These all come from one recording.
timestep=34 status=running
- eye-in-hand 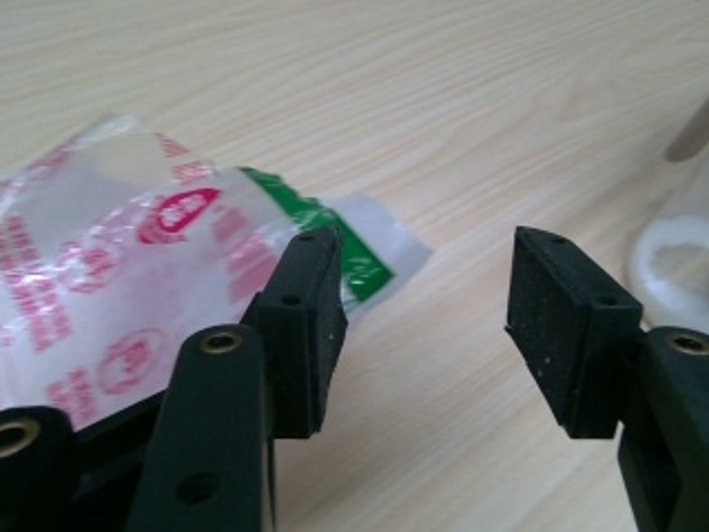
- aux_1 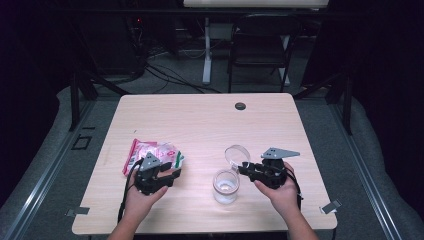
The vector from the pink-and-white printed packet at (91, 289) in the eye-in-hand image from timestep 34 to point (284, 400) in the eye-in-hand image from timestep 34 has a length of 4.1 inches.
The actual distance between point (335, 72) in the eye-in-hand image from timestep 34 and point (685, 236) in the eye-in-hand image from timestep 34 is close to 8.2 inches.
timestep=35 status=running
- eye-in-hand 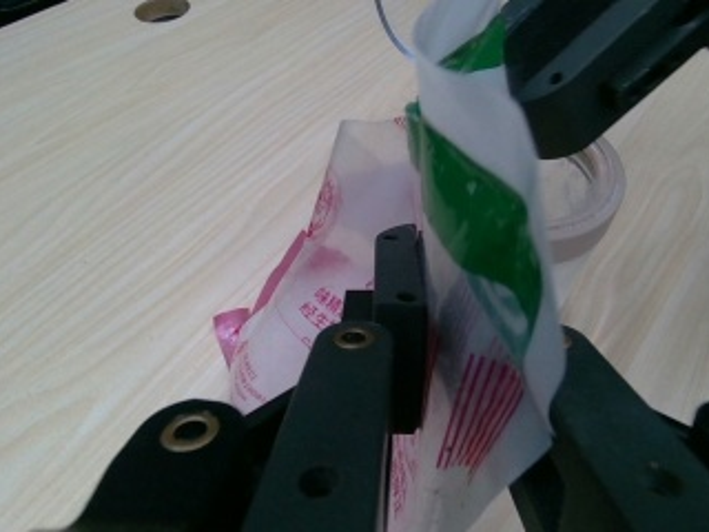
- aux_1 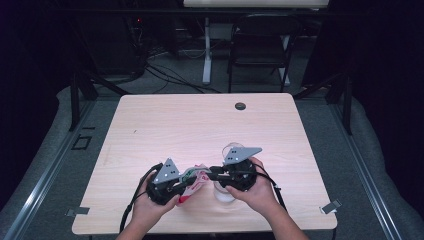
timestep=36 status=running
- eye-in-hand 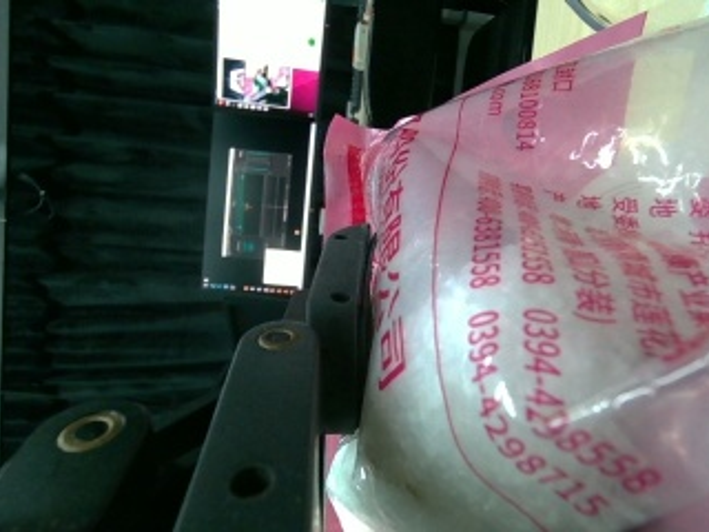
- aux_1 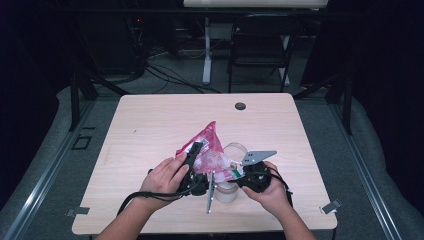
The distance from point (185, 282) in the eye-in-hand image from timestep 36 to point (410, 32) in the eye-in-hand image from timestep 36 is 59.8 inches.
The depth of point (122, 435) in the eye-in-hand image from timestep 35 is 8.9 inches.
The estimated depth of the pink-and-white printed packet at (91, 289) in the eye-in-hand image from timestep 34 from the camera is 6.1 inches.
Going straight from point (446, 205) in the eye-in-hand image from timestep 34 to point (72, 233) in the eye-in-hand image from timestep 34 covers 6.1 inches.
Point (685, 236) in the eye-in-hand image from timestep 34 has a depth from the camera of 7.1 inches.
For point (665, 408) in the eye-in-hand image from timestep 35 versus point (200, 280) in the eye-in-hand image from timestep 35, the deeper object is point (200, 280) in the eye-in-hand image from timestep 35.
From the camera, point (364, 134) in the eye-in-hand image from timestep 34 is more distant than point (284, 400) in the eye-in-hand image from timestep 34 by 7.2 inches.
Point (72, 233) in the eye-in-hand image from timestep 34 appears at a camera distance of 6.2 inches.
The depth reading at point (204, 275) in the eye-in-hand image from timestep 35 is 10.8 inches.
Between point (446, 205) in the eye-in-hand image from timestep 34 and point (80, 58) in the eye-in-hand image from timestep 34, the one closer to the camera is point (446, 205) in the eye-in-hand image from timestep 34.
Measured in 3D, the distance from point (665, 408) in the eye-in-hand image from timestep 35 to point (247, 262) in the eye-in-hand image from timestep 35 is 8.9 inches.
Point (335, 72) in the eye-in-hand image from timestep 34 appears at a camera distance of 11.5 inches.
